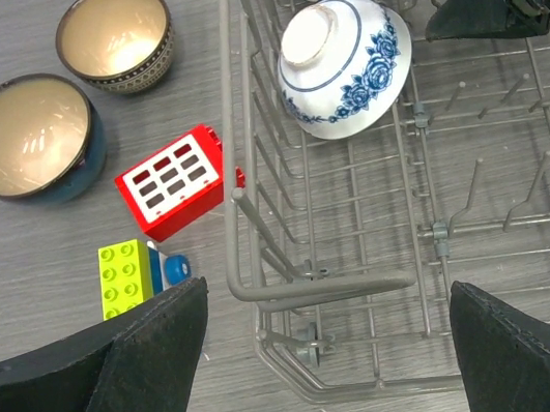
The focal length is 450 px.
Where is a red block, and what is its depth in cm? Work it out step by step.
Location: (175, 182)
Edges: (160, 152), (200, 215)
Size in the image = √((200 − 160)² + (215 − 152)²) = 75 px
True size ≈ 6.9 cm
Distance from the camera = focal length × true size ÷ size in the image = 450 × 6.9 ÷ 75 = 41.4 cm
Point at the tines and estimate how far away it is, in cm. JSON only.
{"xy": [476, 176], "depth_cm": 40.0}
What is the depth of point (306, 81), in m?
0.34
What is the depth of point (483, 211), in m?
0.40
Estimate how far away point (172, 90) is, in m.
0.47
